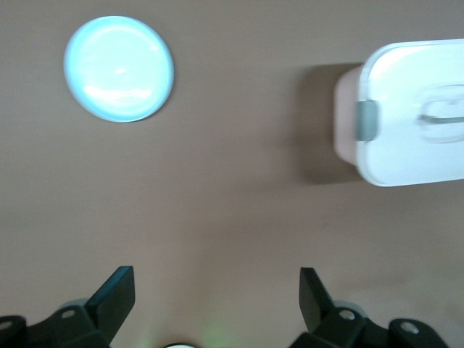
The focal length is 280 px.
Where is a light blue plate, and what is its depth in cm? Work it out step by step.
Pixel: (118, 61)
Opposite edges: (64, 69), (173, 69)
Apparent size = 173 - 64 = 109 px
Actual size: about 19.4 cm
Distance = focal length * actual size / apparent size = 280 * 19.4 / 109 = 49.8 cm
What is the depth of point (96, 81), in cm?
52.1
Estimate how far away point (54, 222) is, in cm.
57.4
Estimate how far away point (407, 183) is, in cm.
49.9
